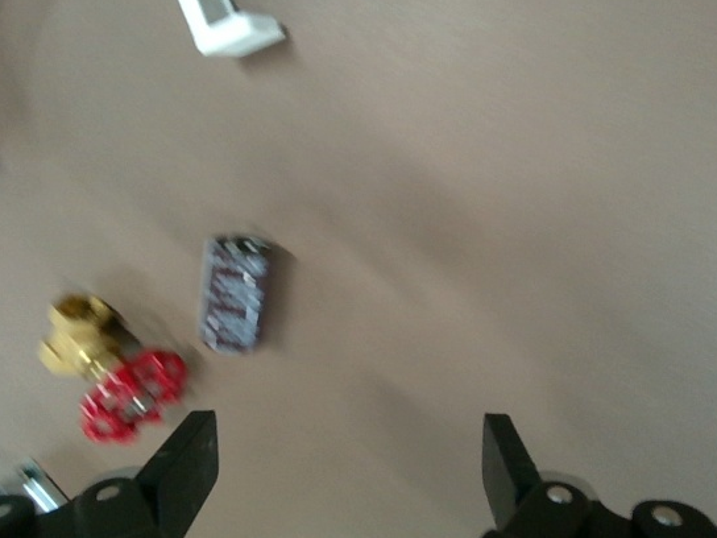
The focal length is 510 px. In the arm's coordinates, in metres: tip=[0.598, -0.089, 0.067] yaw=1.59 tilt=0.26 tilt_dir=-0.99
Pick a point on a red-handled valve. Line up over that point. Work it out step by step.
Red-handled valve: at (132, 394)
Where the gripper would land: (394, 352)
Gap right in the image ≈ -0.113 m
Gap up in the image ≈ -0.014 m
Image right, in the arm's axes = (cos(yaw), sin(yaw)) = (cos(1.59), sin(1.59)) = (-0.019, 1.000)
Image up, in the arm's axes = (-sin(yaw), cos(yaw)) = (-1.000, -0.019)
Move = gap right · image right + gap up · image up = -0.113 · (-0.019, 1.000) + (-0.014) · (-1.000, -0.019) = (0.016, -0.113) m
New position = tip + move = (0.598, -0.089) + (0.016, -0.113) = (0.614, -0.202) m
Distance to move = √(0.016² + (-0.113)²) = 0.114 m
Lined up to begin with (within 0.02 m)? 0.114 ≥ 0.02, so no
